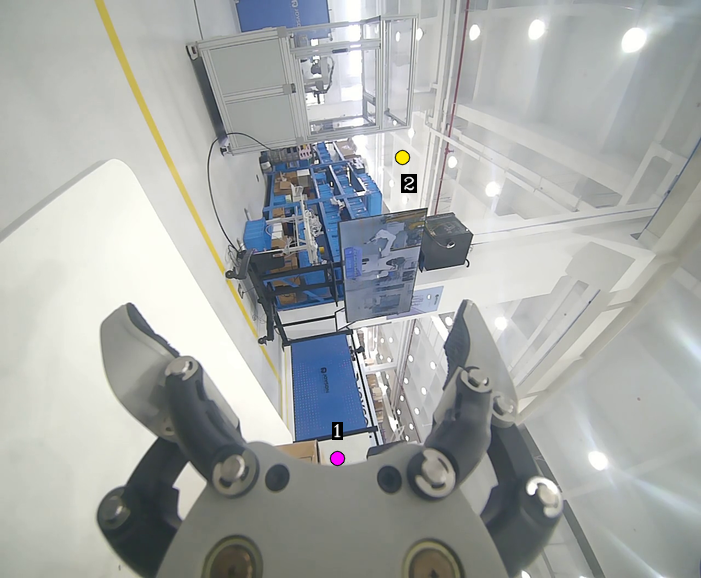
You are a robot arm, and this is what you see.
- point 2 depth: 5.6m.
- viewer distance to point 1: 3.0m.
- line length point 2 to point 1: 5.7m.
